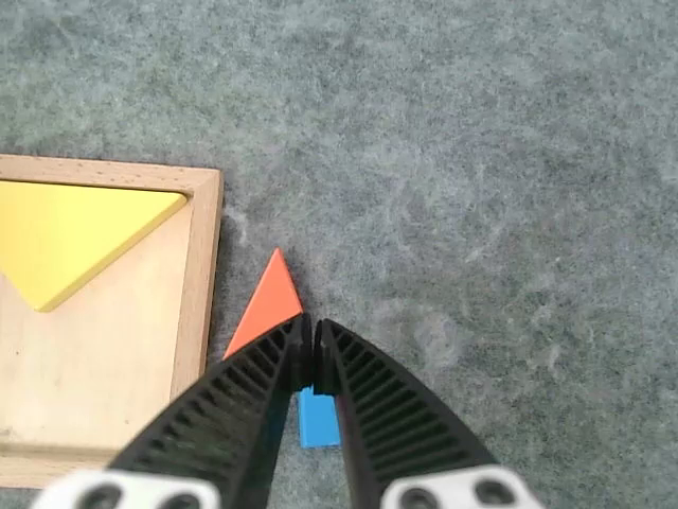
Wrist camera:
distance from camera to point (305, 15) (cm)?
Approximately 21.8 centimetres.

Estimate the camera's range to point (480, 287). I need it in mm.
Estimated at 199 millimetres.

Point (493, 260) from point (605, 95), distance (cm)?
Estimated: 9.6 centimetres.

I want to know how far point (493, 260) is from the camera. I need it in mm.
Roughly 201 millimetres.

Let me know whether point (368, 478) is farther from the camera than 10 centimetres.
No

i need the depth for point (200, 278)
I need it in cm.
Looks like 18.4 centimetres.

